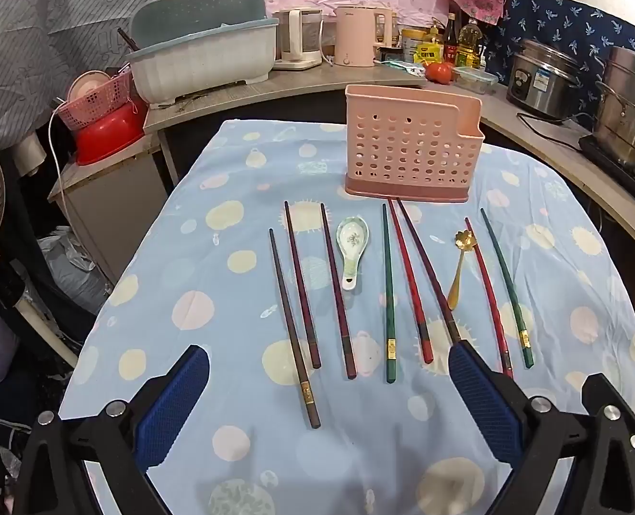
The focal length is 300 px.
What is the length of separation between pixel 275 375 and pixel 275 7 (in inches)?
41.63

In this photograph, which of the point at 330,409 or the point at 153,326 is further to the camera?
the point at 153,326

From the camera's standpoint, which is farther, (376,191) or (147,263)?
(376,191)

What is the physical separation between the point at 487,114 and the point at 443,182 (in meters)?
0.491

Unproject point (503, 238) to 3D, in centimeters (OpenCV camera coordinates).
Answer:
(24.9, -2.6, 33.9)

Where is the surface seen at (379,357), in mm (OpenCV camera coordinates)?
(55, 89, 248)

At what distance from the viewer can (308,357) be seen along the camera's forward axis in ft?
0.821

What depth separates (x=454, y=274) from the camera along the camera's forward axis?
0.309m

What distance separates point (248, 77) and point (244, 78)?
0.036 feet

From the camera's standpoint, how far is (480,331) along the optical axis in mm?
257

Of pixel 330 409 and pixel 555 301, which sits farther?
pixel 555 301

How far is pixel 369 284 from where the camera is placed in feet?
1.002

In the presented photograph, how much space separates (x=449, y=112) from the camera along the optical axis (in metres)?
0.301

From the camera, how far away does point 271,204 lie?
40.3 centimetres

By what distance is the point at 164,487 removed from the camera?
0.159 meters

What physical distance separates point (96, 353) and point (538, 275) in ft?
1.712

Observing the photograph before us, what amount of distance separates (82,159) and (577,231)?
1188mm

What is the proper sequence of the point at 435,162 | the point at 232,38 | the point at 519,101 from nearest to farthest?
the point at 435,162, the point at 232,38, the point at 519,101

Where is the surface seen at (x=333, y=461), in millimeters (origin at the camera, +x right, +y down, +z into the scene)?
(11, 155, 184)

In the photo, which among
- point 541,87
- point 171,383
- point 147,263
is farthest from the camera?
point 541,87

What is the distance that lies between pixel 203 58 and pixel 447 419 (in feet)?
2.737

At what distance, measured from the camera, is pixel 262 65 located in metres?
0.668

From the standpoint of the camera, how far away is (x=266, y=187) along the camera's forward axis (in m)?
0.427
